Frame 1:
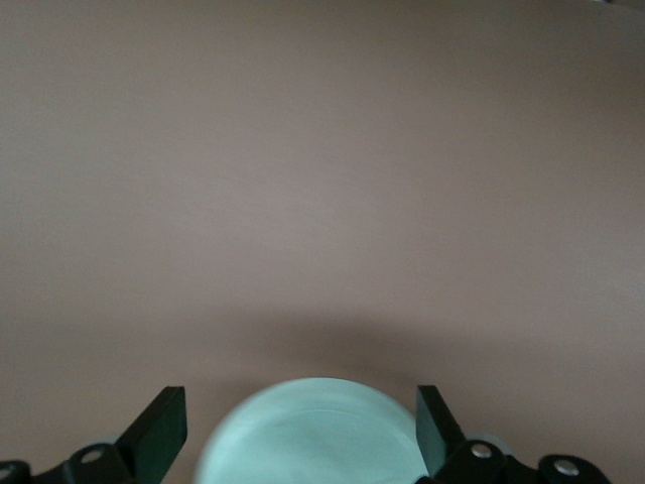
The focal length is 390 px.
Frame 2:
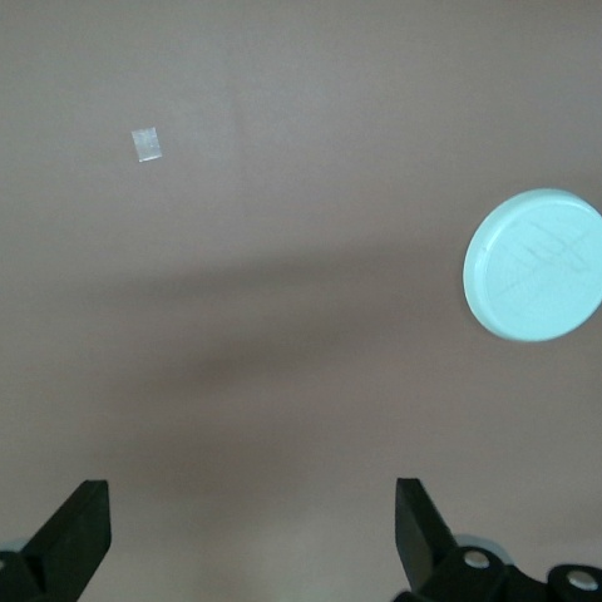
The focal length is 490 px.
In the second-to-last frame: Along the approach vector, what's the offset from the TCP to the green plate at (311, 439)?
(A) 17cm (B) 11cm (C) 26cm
B
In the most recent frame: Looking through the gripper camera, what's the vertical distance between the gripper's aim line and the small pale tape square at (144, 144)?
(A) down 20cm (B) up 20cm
B
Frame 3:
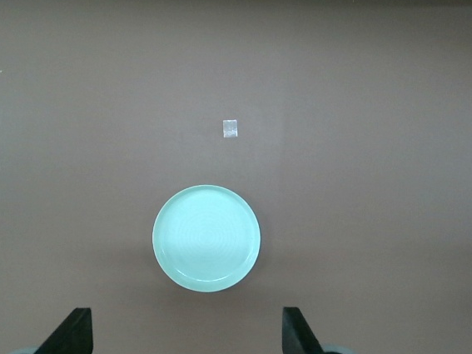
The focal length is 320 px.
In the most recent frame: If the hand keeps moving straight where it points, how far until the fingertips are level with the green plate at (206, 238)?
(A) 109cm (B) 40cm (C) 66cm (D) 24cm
B
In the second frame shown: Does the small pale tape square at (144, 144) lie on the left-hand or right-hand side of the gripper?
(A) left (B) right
A
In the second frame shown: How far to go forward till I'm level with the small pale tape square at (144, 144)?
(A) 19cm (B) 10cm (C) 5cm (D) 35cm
D
